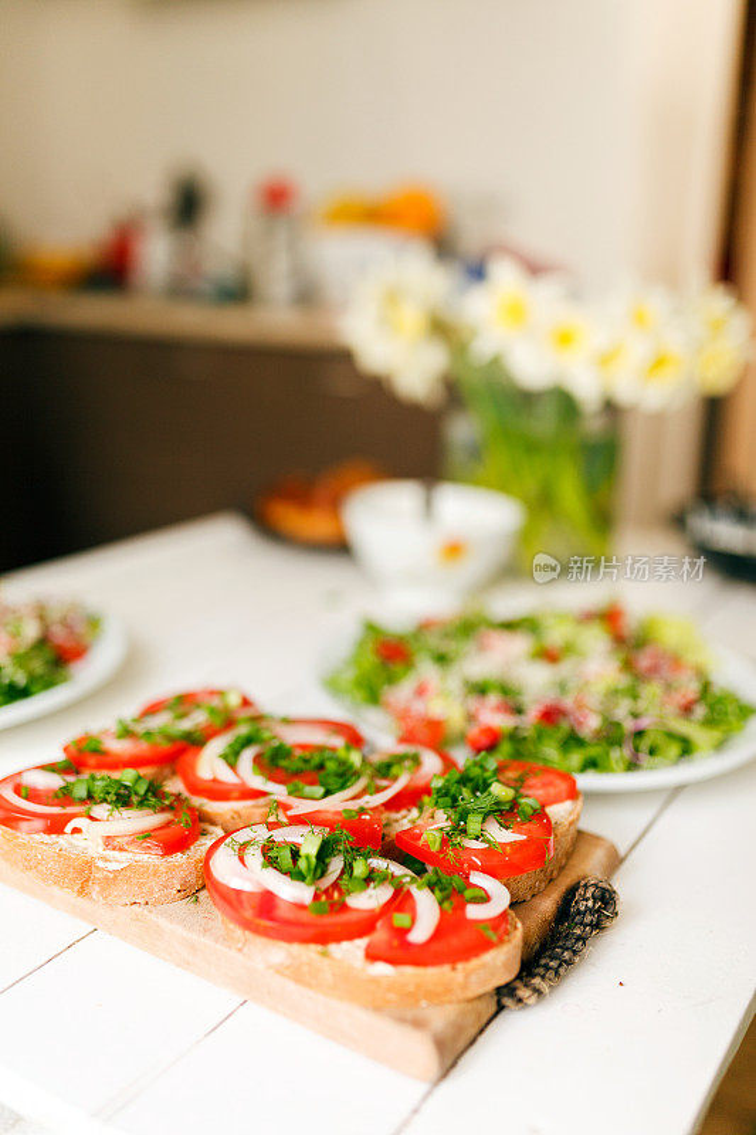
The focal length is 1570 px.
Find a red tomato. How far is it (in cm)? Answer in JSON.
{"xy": [288, 912], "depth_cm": 60.2}
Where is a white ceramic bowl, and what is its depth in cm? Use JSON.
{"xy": [430, 539], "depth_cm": 101.8}
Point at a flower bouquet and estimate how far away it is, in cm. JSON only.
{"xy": [542, 375], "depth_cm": 98.0}
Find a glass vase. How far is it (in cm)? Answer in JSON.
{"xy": [538, 460], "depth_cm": 106.0}
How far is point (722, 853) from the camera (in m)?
0.714
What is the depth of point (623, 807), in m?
0.749
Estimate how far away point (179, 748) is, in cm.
71.3
